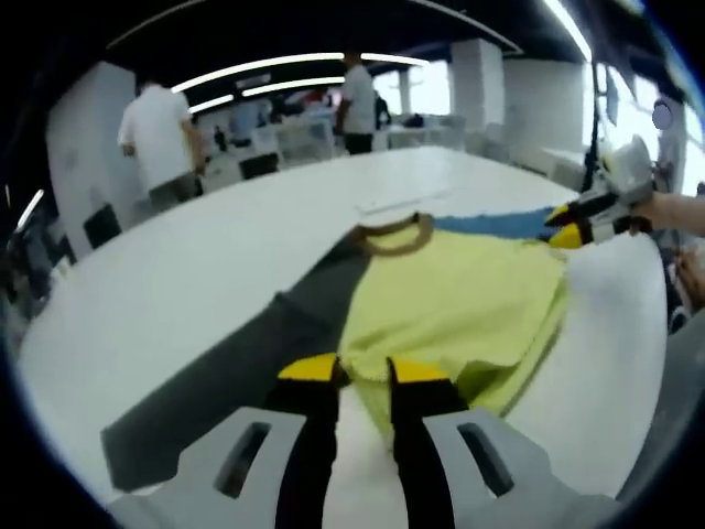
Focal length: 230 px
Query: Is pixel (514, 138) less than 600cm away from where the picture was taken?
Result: Yes
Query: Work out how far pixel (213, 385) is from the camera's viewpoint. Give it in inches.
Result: The camera is 6.3in from pixel (213, 385).
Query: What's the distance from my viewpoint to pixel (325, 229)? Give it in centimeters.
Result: I'd estimate 39.8cm.
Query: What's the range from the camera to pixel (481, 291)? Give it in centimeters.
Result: The camera is 23.2cm from pixel (481, 291).
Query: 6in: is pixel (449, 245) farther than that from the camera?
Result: Yes
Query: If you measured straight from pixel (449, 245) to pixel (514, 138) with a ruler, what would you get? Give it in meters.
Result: About 5.026m, straight-line.
